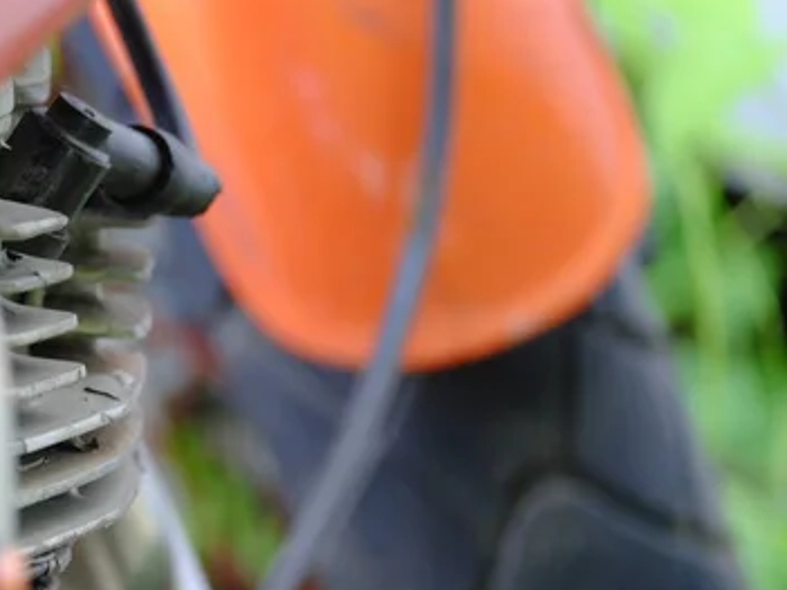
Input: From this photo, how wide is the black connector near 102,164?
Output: 1.9 cm.
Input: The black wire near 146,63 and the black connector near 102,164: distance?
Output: 12.1 cm.
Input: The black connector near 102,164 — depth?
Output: 43.6 cm.
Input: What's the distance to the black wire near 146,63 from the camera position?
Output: 55.2 cm.
